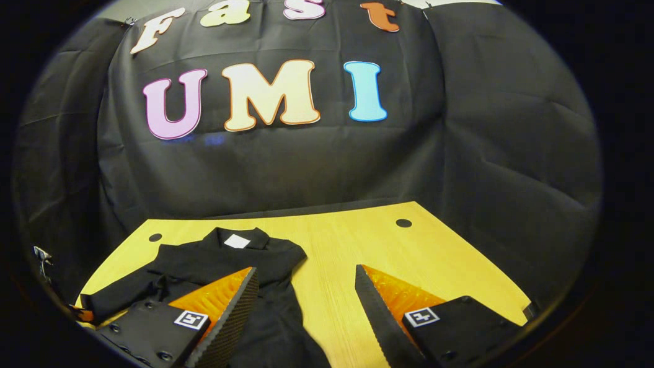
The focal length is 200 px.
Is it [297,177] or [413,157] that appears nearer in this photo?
[297,177]

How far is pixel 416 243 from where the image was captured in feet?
1.597

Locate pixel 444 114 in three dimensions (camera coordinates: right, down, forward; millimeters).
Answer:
(586, -394, 836)

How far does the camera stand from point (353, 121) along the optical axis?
2.431 ft

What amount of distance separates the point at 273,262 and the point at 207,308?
357 mm

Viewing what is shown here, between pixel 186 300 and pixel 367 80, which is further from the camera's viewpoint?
pixel 367 80

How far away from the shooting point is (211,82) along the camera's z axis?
0.579m

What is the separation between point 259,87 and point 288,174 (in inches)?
15.13

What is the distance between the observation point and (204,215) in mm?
702

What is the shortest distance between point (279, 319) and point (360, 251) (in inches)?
10.65

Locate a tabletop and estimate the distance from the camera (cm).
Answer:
(155, 236), 45.6 cm

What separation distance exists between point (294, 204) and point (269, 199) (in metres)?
0.101

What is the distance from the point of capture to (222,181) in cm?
68.8

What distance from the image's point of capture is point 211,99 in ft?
1.959

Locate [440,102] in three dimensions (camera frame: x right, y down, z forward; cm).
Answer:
(56.2, -45.2, 81.1)

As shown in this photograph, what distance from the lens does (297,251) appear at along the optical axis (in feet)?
1.456

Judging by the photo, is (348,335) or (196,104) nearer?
(348,335)

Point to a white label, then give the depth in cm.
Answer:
(235, 240), 49.4 cm

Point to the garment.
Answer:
(257, 264)

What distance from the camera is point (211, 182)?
26.69 inches
